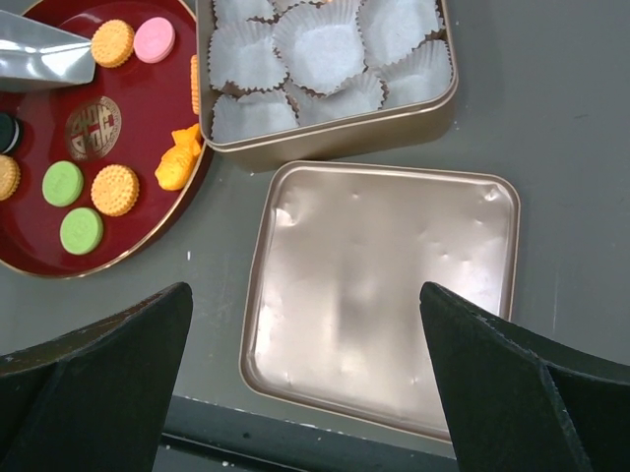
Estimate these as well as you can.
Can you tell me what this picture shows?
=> A gripper's two dark fingers reach over a grey surface holding a flat gold-coloured metal lid, an open tin lined with white paper cups, and a round red tray with toy-like cookies on it.
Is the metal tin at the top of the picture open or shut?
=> It is open.
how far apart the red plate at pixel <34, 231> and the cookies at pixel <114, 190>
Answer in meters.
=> 0.107 m.
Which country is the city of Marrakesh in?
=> Marrakesh is in Morocco.
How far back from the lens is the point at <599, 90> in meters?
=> 0.270 m.
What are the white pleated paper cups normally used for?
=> They are normally used to hold and separate small baked goods or sweets.
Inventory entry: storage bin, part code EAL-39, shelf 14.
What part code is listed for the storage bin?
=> The part code listed is EAL-39.
